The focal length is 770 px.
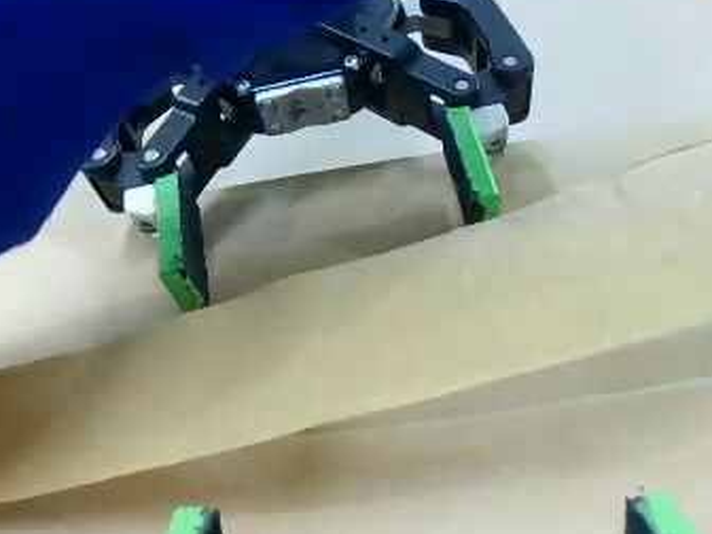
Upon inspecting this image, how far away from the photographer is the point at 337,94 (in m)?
0.268

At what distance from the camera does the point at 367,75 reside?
264mm

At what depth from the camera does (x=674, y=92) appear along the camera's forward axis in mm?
471

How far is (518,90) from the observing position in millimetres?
242

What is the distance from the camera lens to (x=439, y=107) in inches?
9.38

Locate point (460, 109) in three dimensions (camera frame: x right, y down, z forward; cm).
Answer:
(3.2, -4.9, 23.5)

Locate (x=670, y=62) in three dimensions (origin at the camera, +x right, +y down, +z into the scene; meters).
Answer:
(0.222, -0.147, 0.501)

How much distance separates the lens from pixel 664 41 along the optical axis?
529 mm

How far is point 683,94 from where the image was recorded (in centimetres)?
46.6

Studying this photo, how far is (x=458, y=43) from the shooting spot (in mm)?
266

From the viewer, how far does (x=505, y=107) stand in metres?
0.241

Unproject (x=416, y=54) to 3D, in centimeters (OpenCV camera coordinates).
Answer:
(2.0, -7.1, 25.0)
